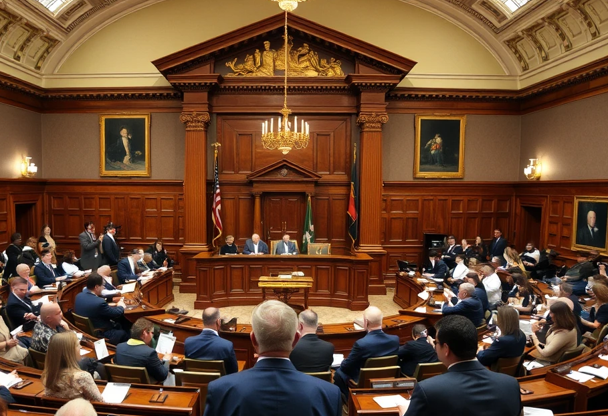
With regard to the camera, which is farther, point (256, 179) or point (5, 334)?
point (256, 179)

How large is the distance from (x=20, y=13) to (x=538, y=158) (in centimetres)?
1385

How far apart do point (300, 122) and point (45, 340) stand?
964 centimetres

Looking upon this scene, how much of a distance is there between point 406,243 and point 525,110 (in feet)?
16.7

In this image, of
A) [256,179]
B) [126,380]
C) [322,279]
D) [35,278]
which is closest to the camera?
[126,380]

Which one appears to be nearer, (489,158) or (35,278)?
(35,278)

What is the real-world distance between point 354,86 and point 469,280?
7.18m

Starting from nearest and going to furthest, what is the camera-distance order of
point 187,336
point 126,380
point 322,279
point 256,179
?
point 126,380 < point 187,336 < point 322,279 < point 256,179

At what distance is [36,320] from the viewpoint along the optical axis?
5.46 m

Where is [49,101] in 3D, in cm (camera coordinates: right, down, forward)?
(-757, -317, 1325)

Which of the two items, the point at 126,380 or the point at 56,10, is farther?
the point at 56,10

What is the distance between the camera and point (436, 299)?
8166mm

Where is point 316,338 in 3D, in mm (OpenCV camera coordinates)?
(115, 1298, 4486)

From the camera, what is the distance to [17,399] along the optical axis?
366 cm

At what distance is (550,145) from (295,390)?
1264cm

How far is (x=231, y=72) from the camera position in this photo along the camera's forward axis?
12.8 metres

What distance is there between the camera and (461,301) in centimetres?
625

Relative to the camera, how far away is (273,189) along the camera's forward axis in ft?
42.0

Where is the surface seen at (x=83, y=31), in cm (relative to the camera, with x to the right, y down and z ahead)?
(-641, -512, 1313)

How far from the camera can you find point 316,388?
6.48 ft

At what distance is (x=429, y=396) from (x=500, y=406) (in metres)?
0.35

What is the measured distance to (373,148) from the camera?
41.5 ft

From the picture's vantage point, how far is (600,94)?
10723 millimetres
